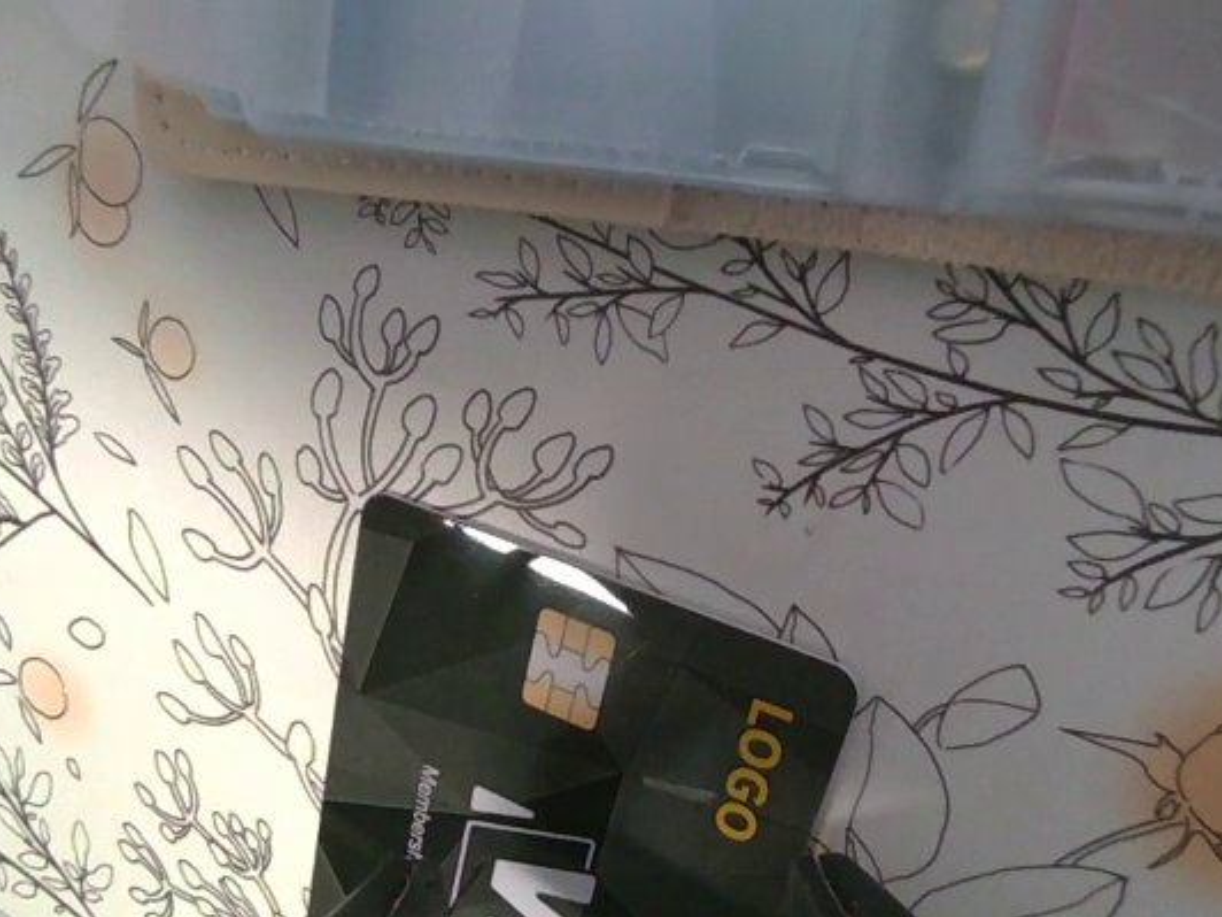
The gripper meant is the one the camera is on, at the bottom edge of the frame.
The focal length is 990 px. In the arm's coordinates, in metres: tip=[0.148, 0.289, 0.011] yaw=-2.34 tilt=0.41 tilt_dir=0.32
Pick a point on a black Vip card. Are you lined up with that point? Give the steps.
Black Vip card: at (589, 741)
Going straight down, the gripper lands at: (656, 872)
Offset right in the picture: about -0.007 m
Offset up in the picture: about 0.014 m
Picture right, in the arm's axes = (cos(yaw), sin(yaw)) = (cos(-2.34), sin(-2.34)) = (-0.696, -0.718)
Picture up, in the arm's axes = (-sin(yaw), cos(yaw)) = (0.718, -0.696)
Move = offset right * picture right + offset up * picture up = -0.007 * (-0.696, -0.718) + 0.014 * (0.718, -0.696) = (0.015, -0.005) m
Goal = tip + move = (0.148, 0.289) + (0.015, -0.005) = (0.163, 0.284) m
Length of the move = sqrt(0.015^2 + (-0.005)^2) = 0.016 m
Lined up (within 0.02 m)? 0.016 < 0.02, so yes
